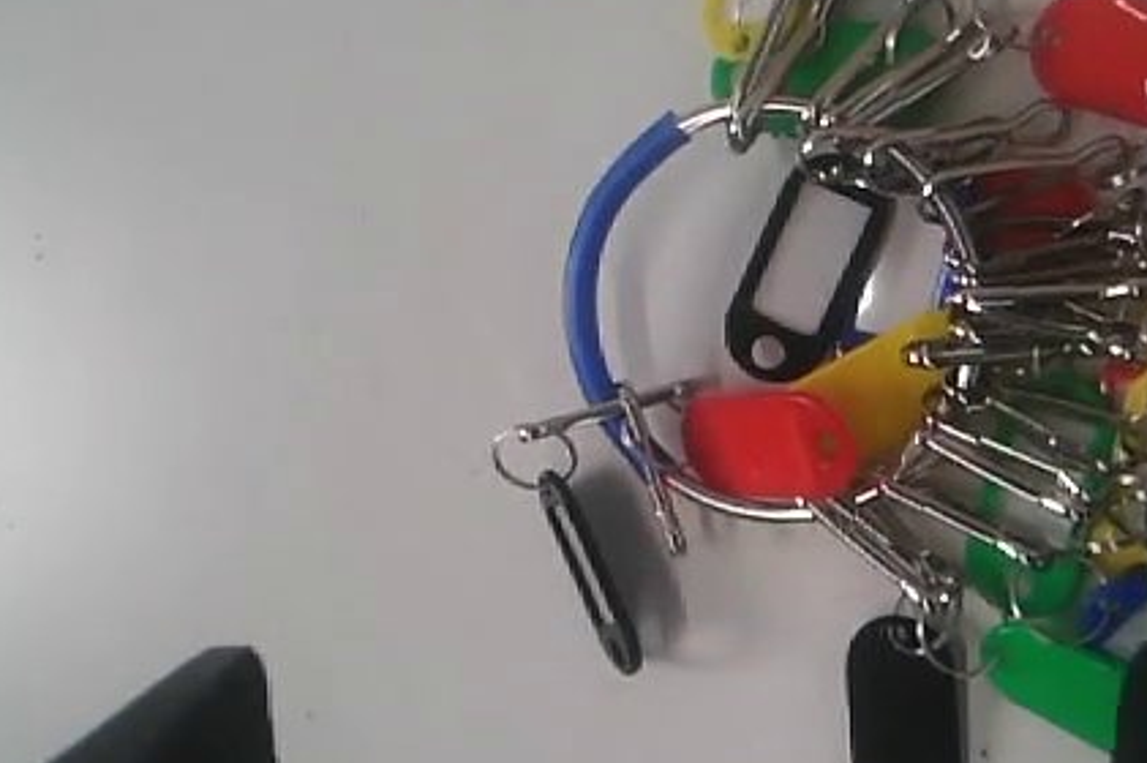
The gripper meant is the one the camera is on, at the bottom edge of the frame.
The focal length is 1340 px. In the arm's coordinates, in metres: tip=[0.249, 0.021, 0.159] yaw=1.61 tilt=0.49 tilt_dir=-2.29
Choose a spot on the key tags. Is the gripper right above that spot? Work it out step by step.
Key tags: at (1009, 393)
Going straight down, the gripper lands at: (955, 535)
Error right in the picture ≈ 0.010 m
Error up in the picture ≈ 0.027 m
Picture right, in the arm's axes = (cos(yaw), sin(yaw)) = (cos(1.61), sin(1.61)) = (-0.039, 0.999)
Picture up, in the arm's axes = (-sin(yaw), cos(yaw)) = (-0.999, -0.039)
Move = error right × picture right + error up × picture up = 0.010 × (-0.039, 0.999) + 0.027 × (-0.999, -0.039) = (-0.027, 0.009) m
Goal = tip + move = (0.249, 0.021) + (-0.027, 0.009) = (0.222, 0.030) m
Distance to move = √((-0.027)² + 0.009²) = 0.028 m
Lined up (within 0.02 m)? 0.028 ≥ 0.02, so no
